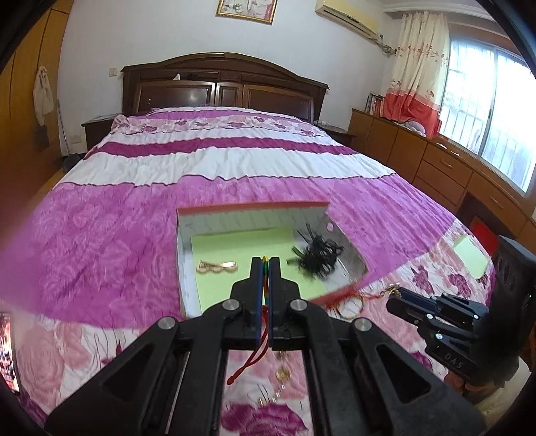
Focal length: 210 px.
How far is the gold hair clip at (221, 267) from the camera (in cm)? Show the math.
Physical size ≈ 6.6 cm
Edges: (196, 267), (238, 267)
Apparent size = 238 − 196 = 42 px
Distance from the camera = focal length × physical size / apparent size = 210 × 6.6 / 42 = 33.0 cm
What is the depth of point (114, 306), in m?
0.21
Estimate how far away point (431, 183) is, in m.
1.30
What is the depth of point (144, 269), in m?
0.28
